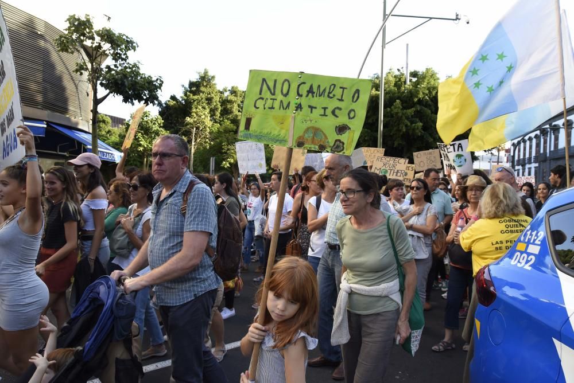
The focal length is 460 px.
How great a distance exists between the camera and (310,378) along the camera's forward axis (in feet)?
14.1

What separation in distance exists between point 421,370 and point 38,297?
3.45 meters

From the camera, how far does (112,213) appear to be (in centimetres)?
493

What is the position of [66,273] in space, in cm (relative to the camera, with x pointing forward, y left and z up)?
(427, 203, -76)

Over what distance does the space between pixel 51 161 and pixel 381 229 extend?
18.5 metres

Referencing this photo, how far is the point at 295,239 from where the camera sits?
216 inches

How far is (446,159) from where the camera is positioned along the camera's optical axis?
1089cm

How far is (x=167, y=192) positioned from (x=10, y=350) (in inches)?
64.0

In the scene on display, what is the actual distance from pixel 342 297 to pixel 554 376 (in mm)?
1428

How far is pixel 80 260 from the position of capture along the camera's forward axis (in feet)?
14.5

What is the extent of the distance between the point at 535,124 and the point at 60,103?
17.6m

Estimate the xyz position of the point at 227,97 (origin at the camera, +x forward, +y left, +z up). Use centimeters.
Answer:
(3972, 514, 809)

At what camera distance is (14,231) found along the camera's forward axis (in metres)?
3.21

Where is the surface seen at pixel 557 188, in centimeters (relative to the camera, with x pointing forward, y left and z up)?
(786, -458, 4)

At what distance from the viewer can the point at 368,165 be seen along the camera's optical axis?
10.8m

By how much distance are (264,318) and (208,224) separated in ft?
2.32

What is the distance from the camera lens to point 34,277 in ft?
11.0

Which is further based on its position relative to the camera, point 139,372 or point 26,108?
point 26,108

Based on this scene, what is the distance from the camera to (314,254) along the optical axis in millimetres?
4762

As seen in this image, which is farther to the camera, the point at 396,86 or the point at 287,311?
the point at 396,86

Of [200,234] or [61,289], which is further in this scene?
[61,289]

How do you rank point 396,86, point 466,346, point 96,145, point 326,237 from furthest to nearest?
point 396,86 > point 96,145 > point 466,346 > point 326,237

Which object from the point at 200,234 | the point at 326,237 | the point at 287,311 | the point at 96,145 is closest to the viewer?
the point at 287,311
